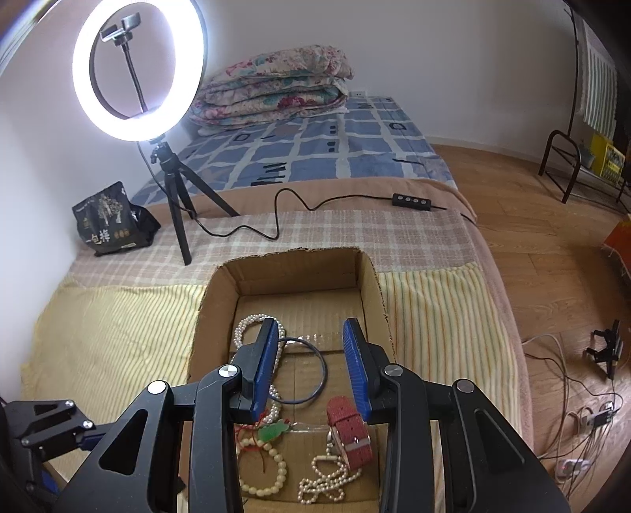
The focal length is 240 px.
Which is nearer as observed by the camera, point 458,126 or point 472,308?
point 472,308

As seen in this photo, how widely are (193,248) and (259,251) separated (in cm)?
13.6

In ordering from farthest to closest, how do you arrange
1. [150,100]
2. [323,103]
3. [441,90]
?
1. [441,90]
2. [323,103]
3. [150,100]

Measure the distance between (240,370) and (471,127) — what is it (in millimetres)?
1756

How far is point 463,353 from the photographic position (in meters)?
0.21

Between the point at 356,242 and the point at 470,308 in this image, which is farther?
the point at 356,242

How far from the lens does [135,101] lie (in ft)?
0.71

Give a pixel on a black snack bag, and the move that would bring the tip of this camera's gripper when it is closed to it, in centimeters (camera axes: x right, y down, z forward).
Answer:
(112, 219), offset (-42.3, -12.8, 25.6)

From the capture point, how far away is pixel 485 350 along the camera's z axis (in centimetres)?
20.2

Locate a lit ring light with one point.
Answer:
[138,71]

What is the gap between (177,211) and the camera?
0.35 m

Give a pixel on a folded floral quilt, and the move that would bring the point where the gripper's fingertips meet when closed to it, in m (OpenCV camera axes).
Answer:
(272, 87), offset (-0.157, -0.751, 0.668)

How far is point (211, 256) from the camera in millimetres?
374

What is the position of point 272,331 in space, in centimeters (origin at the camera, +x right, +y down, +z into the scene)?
(-1.8, 3.2, 10.7)

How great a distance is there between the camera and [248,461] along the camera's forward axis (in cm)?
16.7

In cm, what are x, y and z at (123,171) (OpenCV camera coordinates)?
(-67.0, -32.5, 63.2)

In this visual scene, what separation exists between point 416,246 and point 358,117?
0.76 metres

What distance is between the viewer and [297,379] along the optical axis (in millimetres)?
224

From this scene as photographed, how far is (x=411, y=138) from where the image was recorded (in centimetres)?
64.4

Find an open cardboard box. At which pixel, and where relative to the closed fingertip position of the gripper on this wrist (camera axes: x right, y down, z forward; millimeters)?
(371,284), offset (58, -15, 103)

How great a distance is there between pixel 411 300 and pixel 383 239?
110 millimetres
